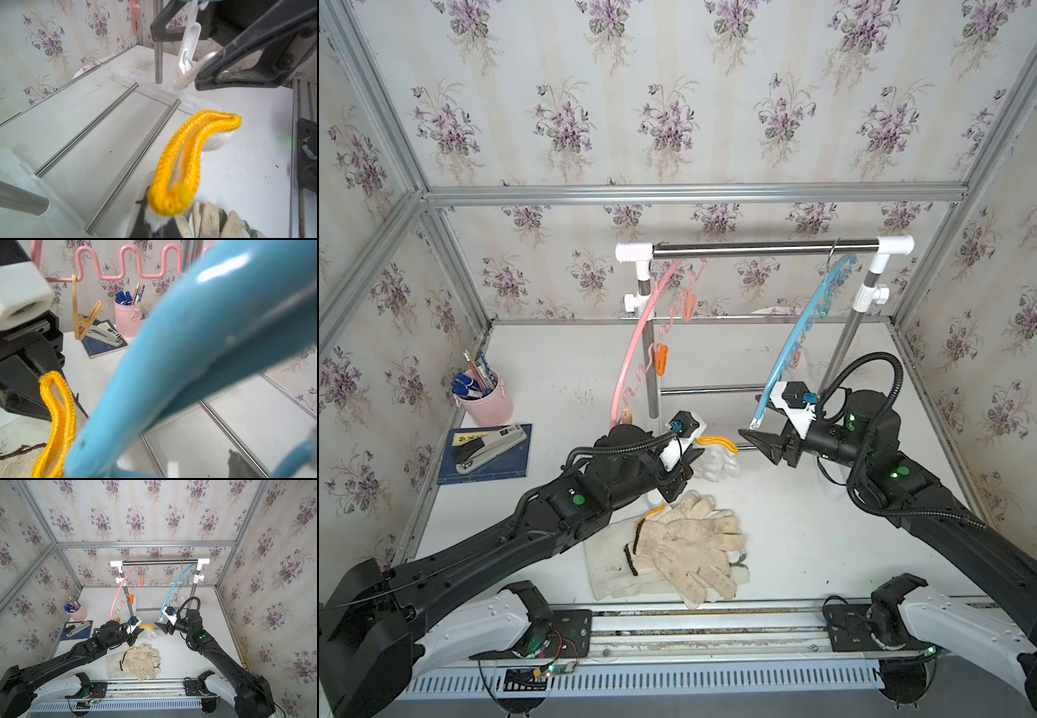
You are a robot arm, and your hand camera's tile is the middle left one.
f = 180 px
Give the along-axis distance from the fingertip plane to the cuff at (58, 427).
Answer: 0.6 inches
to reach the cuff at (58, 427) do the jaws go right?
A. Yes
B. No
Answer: B
